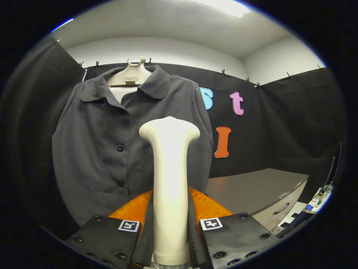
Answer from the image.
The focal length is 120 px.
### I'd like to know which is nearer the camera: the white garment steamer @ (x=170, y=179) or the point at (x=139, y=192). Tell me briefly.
Going with the white garment steamer @ (x=170, y=179).

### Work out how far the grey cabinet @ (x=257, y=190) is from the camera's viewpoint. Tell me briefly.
About 33.7 centimetres from the camera.

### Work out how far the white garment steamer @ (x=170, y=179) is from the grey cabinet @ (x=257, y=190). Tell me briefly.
About 41.6 centimetres apart.

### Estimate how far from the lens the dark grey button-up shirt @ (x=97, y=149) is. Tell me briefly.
Estimated at 24.8 centimetres.

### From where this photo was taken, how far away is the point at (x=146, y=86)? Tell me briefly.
27.8 centimetres.

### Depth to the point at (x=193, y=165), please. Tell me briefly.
28.3 centimetres.

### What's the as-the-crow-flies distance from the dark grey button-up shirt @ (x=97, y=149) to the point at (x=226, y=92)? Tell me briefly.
Somewhere around 128.4 centimetres.

